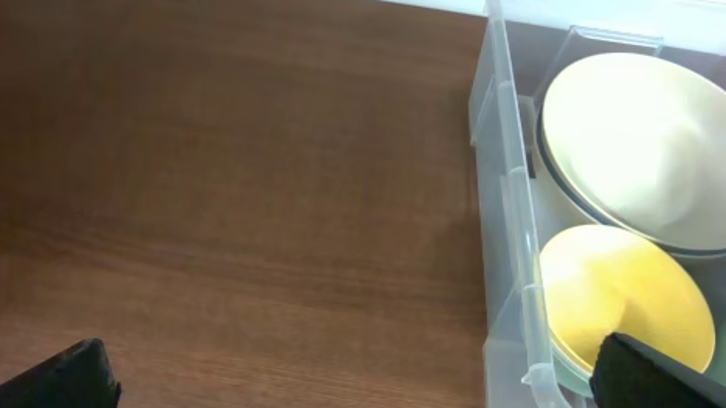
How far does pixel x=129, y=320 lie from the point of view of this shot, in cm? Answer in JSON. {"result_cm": 37.4}
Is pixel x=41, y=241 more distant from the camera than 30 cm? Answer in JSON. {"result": true}
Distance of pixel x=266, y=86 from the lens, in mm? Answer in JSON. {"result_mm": 529}
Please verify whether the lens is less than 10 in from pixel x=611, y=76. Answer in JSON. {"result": false}
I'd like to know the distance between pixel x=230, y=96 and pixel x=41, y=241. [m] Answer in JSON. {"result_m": 0.217}
